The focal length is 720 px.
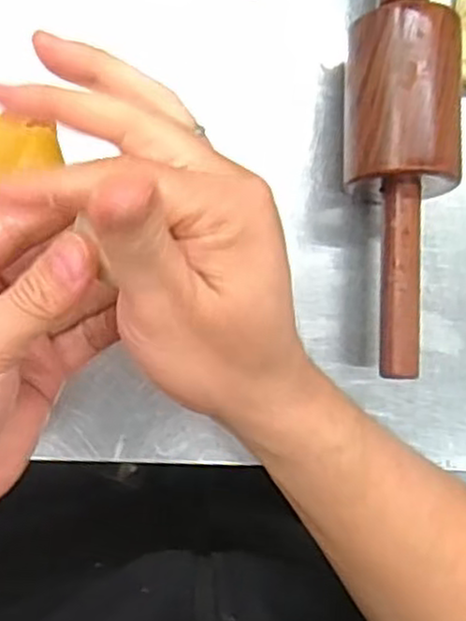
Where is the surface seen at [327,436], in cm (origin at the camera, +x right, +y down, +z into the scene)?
(3.7, 5.0, 28.3)

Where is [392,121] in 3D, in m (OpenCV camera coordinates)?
(0.081, -0.095, 0.386)

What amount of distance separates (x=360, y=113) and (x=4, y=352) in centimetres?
23.6

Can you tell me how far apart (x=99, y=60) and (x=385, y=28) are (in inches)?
7.04

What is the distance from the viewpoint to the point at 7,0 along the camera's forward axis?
16.97 inches

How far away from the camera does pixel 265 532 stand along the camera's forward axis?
0.43m

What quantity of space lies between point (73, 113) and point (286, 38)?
0.777ft

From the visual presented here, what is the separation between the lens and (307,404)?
10.98 inches

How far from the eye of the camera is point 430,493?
301 mm

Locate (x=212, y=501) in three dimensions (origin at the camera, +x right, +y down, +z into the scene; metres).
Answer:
(-0.013, 0.119, 0.437)

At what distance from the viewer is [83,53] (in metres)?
0.28

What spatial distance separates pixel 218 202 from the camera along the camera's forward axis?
0.807ft

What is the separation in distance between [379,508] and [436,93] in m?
0.22

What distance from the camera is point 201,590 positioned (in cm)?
29.2

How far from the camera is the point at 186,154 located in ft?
0.86

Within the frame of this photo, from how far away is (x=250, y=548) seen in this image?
43.3 centimetres

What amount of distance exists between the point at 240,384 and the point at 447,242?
0.751 feet
